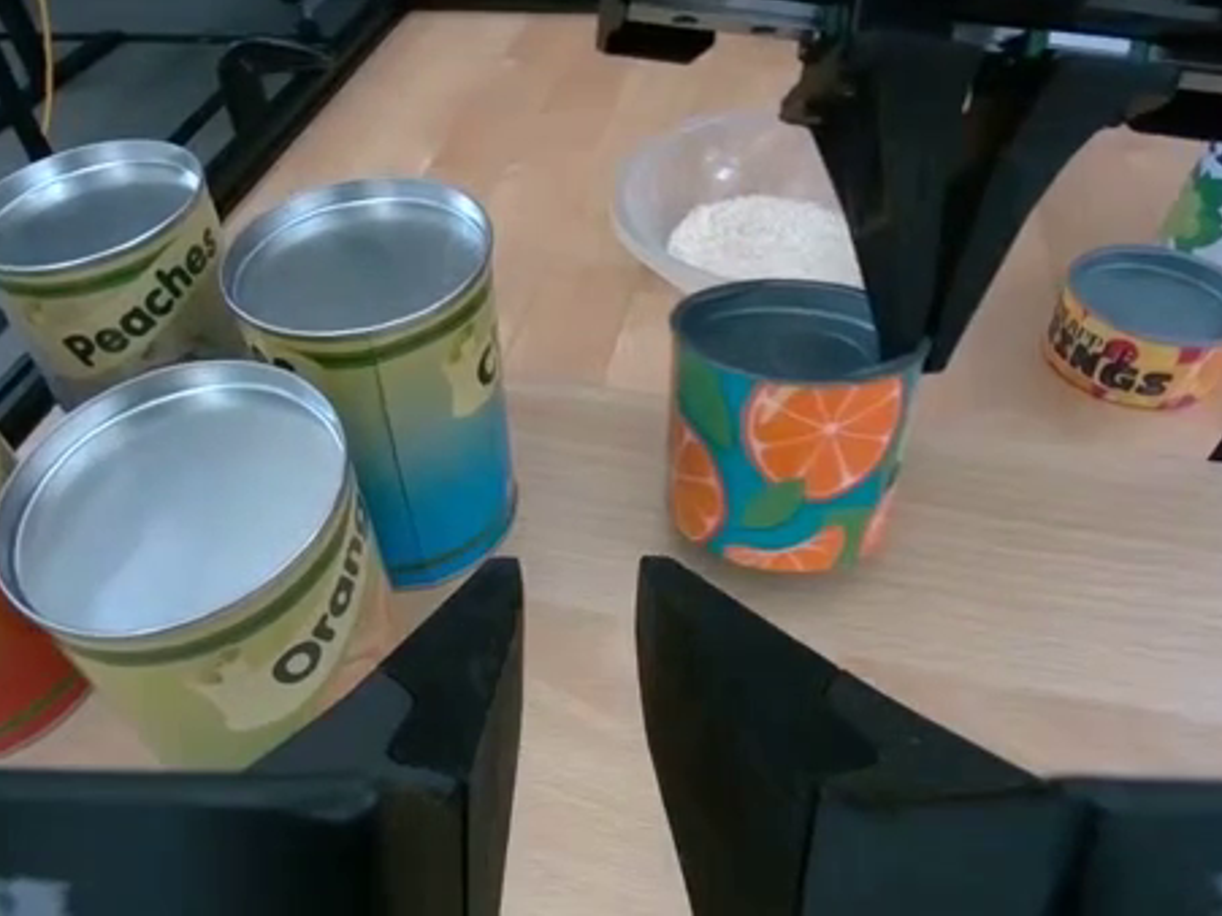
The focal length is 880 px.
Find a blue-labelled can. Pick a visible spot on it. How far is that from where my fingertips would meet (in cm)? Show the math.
Where the fingertips would meet: pixel (575, 589), depth ≈ 11.0 cm
Blue-labelled can: pixel (356, 277), depth ≈ 21.4 cm
Ahead = object depth − fingertip depth = 21.4 − 11.0 = 10.4 cm
Right of the fingertips ≈ -4.4 cm
Down from the fingertips ≈ -5.8 cm
Straight-line distance = √(ahead² + right² + down²) = √(10.4² + (-4.4)² + (-5.8)²) = 12.7 cm
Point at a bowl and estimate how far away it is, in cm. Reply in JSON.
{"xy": [735, 155], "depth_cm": 44.1}
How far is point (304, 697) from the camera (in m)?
0.168
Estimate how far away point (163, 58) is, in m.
3.025
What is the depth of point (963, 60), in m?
0.196
